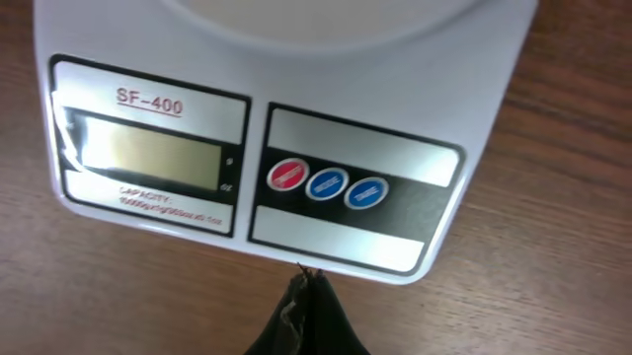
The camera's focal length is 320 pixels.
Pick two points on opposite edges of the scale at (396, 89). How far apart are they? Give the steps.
True span: about 15.6 cm
Opposite edges: (46, 142), (486, 142)
Span in pixels = 486 - 46 = 440 px
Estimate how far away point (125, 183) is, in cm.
12.1
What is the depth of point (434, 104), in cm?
10.3
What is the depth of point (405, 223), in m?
0.118
